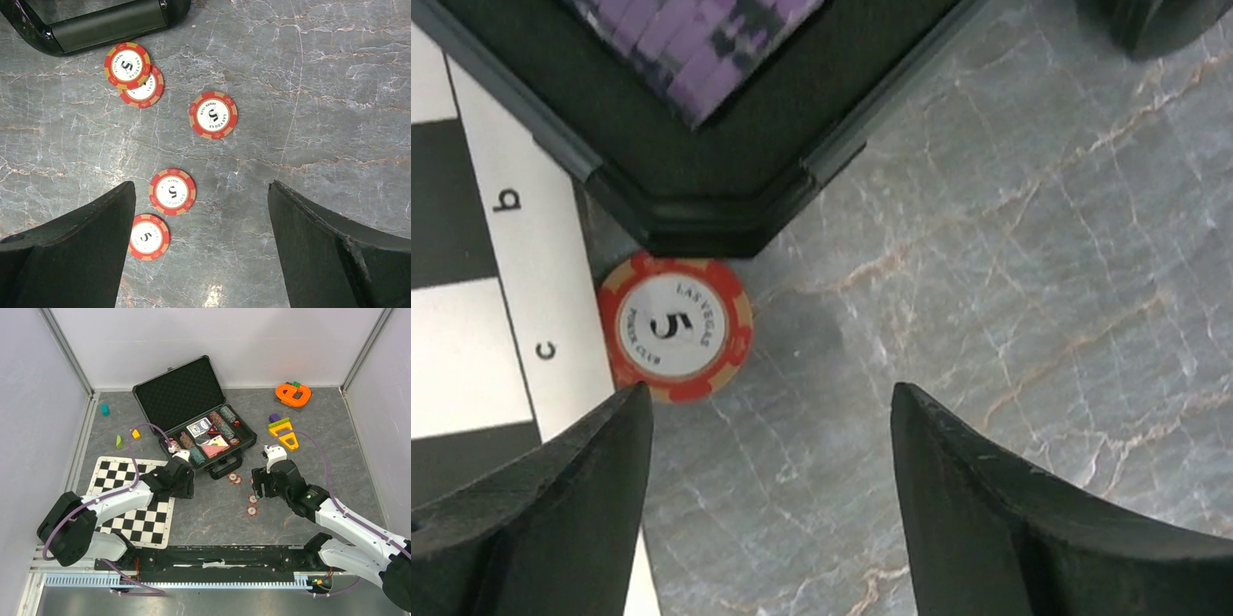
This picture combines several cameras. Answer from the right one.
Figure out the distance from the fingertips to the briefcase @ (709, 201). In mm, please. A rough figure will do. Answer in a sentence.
The straight-line distance between the gripper tips and the briefcase @ (709, 201) is 59 mm.
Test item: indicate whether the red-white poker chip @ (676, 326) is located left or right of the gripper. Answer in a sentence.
To bring the tool in line with the red-white poker chip @ (676, 326), nudge it left.
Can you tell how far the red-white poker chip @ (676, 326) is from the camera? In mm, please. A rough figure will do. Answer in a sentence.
The distance between the lens and the red-white poker chip @ (676, 326) is 167 mm.
